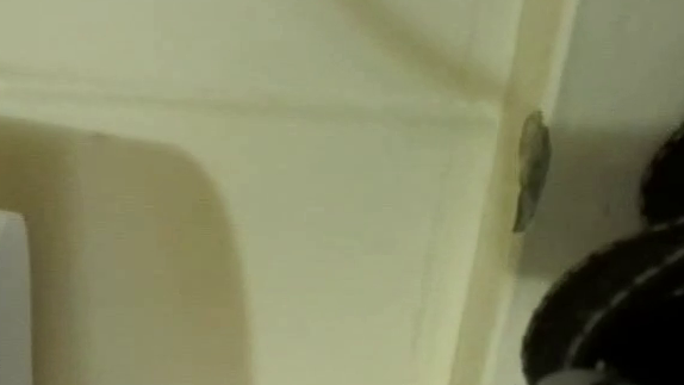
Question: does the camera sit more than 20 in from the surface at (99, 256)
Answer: No.

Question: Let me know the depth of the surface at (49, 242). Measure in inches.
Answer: 7.9 in.

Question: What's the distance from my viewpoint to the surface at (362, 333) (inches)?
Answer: 8.9 in.

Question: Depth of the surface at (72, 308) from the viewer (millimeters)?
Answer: 209 mm.

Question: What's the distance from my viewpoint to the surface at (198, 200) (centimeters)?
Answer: 20.3 cm.

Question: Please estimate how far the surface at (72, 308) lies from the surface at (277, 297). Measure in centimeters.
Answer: 4.5 cm.

